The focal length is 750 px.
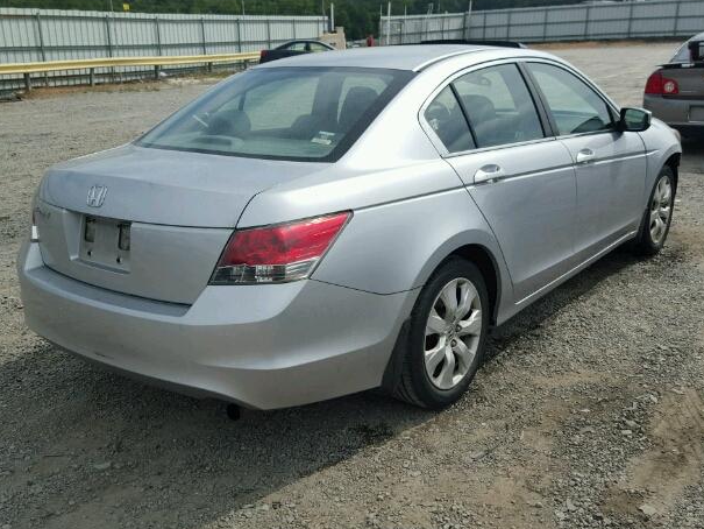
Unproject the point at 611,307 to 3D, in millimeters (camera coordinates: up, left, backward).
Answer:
(-276, -1687, -4861)

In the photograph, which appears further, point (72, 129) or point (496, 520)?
point (72, 129)

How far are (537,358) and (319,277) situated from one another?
1.81 meters

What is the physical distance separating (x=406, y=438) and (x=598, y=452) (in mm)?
823

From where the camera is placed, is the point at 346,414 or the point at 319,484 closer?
the point at 319,484

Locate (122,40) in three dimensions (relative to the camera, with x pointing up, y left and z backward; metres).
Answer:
(7.50, 7.68, -24.88)

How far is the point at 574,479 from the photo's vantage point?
9.91 ft

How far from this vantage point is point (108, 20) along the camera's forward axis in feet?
79.7

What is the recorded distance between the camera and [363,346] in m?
3.02

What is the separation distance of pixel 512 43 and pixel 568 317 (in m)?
1.76

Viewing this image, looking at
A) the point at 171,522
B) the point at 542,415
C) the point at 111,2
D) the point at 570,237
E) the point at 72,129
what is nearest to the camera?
the point at 171,522

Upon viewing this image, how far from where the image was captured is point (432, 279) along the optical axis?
3.28m

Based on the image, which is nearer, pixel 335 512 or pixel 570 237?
pixel 335 512

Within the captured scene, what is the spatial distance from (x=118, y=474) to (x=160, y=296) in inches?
31.7

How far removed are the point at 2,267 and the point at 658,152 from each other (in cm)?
491

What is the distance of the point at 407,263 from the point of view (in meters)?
3.10

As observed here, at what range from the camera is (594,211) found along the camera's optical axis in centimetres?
460

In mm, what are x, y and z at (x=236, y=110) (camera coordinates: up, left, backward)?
(798, 596, -3850)

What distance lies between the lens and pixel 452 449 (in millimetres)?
3237

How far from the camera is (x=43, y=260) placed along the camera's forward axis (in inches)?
131

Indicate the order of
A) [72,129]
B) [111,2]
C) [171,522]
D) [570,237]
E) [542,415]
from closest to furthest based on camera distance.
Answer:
1. [171,522]
2. [542,415]
3. [570,237]
4. [72,129]
5. [111,2]

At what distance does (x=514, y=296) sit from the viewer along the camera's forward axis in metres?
3.93

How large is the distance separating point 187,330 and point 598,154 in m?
2.93
